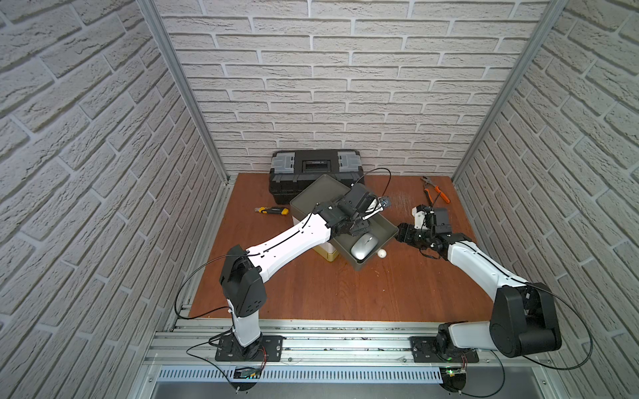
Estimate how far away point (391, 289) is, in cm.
88.0
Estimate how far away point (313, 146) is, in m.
1.13
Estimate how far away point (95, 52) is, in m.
0.56
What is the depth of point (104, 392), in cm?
60.1
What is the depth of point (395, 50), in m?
0.81
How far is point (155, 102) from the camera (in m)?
0.76
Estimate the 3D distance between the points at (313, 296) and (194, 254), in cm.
53.7
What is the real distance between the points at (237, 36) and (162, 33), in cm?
22.6
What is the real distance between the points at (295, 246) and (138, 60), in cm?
71.9
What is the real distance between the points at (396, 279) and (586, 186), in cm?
59.9
